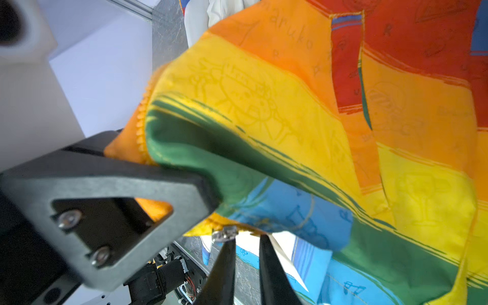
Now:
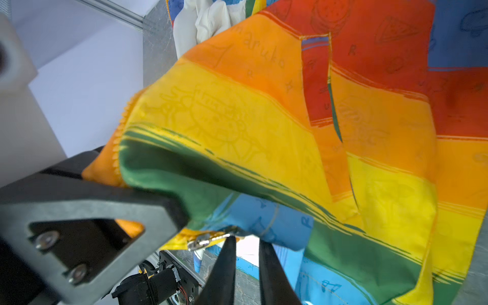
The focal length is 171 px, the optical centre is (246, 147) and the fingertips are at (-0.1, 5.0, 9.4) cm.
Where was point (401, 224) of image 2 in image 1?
[436, 222]
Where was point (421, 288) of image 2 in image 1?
[458, 291]
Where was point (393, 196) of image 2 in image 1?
[427, 191]
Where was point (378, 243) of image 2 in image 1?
[409, 242]
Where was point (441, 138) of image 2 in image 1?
[482, 131]
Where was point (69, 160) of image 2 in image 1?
[89, 138]
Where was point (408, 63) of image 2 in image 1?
[450, 45]
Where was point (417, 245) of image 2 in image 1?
[454, 245]
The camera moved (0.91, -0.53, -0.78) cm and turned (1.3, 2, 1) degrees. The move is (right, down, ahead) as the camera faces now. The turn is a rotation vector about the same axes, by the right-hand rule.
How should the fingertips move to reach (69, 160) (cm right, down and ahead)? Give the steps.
Same point in image 1: (89, 138)
Lens distortion: small, but non-square pixels can throw off triangulation
Depth by eye ≈ 10.0 cm
Right of the camera = (x - centre x) × depth / focal length = (69 - 246) × 10.0 / 171 = -10.4 cm
Down from the camera = (y - centre y) × depth / focal length = (160 - 147) × 10.0 / 171 = 0.8 cm
From the fingertips = (right, down, depth) - fingertips = (-10.4, 0.8, 10.0) - (-0.1, 5.0, 9.4) = (-10.3, -4.2, 0.6) cm
Between the fingers? no
